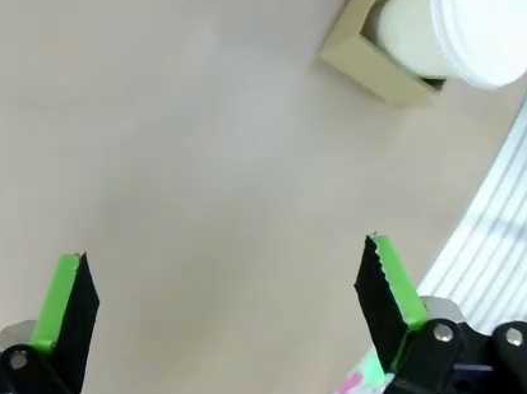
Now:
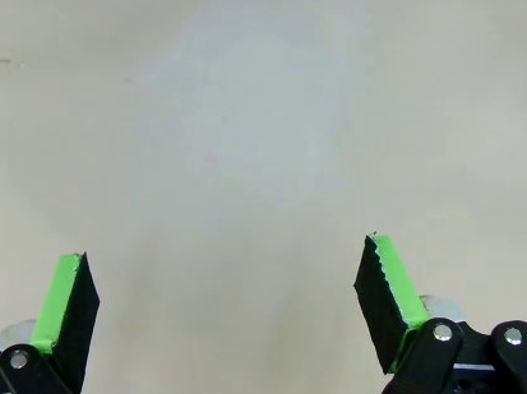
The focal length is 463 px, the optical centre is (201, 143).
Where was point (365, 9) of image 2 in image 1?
[274, 154]
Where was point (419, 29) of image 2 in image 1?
[309, 182]
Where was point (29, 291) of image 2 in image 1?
out of view
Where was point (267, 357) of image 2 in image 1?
[117, 366]
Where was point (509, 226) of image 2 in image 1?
[320, 338]
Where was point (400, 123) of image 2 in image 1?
[263, 245]
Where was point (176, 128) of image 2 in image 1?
[102, 195]
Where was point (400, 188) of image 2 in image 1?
[246, 288]
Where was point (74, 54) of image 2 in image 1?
[44, 110]
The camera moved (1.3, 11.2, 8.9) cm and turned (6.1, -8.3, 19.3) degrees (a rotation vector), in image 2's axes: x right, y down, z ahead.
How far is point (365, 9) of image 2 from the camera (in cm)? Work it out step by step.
In image 1: (274, 154)
Lens distortion: too large to triangulate
Depth by eye ~ 29.6 cm
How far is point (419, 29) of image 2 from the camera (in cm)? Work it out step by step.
In image 1: (309, 182)
Lens distortion: too large to triangulate
Depth by eye ~ 29.2 cm
